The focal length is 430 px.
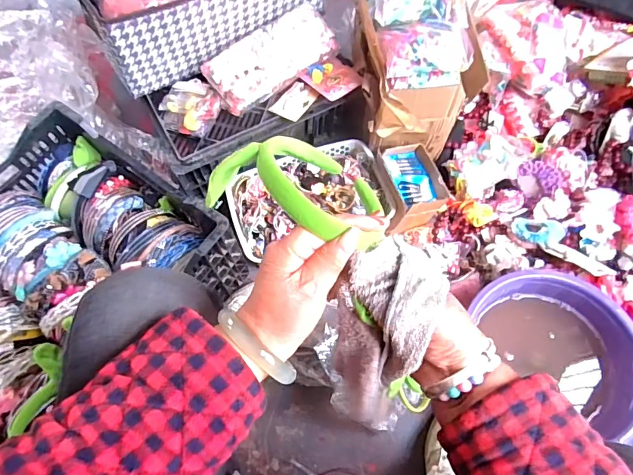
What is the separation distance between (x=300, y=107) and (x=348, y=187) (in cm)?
17.0

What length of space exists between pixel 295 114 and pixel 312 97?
46mm

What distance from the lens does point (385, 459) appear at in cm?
71.9

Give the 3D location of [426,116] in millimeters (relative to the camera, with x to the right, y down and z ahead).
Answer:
(191, -211, 770)

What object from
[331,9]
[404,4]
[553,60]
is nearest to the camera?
[404,4]

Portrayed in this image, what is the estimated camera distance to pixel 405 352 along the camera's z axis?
313mm

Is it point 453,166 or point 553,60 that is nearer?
point 453,166

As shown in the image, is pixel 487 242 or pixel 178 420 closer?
pixel 178 420

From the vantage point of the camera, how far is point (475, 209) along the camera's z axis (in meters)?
0.890

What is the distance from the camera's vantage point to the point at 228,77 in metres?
0.723

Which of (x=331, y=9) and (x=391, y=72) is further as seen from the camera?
(x=331, y=9)

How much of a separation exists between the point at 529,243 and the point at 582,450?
0.623 meters

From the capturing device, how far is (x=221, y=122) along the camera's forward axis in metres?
0.787

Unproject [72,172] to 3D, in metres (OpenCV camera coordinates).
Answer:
(-0.429, -0.113, 0.738)

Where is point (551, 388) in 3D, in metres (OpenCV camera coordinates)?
(0.165, 0.107, 0.306)

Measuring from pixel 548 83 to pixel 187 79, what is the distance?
2.514ft

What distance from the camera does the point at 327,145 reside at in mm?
886

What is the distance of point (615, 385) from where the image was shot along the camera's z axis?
0.724 metres

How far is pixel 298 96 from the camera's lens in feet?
2.621

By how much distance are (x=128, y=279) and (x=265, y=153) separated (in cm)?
15.2

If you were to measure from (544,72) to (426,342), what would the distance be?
0.877 metres

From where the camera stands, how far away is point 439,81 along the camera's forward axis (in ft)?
2.465

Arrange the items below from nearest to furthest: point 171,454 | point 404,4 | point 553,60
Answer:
point 171,454
point 404,4
point 553,60
